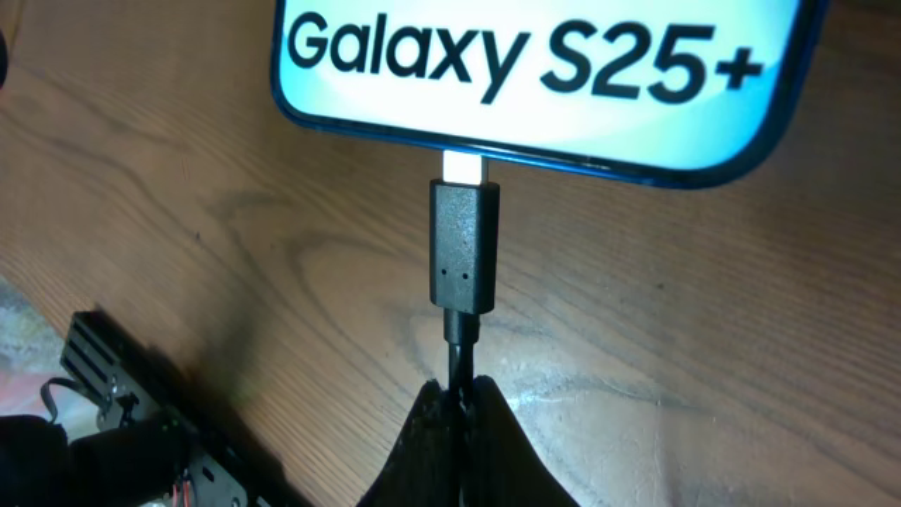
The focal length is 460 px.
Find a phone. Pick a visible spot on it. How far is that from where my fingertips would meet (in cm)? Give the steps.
Where the fingertips would meet: at (444, 419), depth ≈ 9.5 cm
Phone: at (634, 90), depth ≈ 5.4 cm
Ahead = object depth - fingertip depth = 5.4 - 9.5 = -4.1 cm
Right of the fingertips ≈ 2.3 cm
Down from the fingertips ≈ -5.4 cm
Distance = sqrt(ahead^2 + right^2 + down^2) = sqrt((-4.1)^2 + 2.3^2 + (-5.4)^2) = 7.2 cm
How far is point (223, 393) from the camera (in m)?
0.39
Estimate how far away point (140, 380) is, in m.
0.41
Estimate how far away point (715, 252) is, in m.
0.23
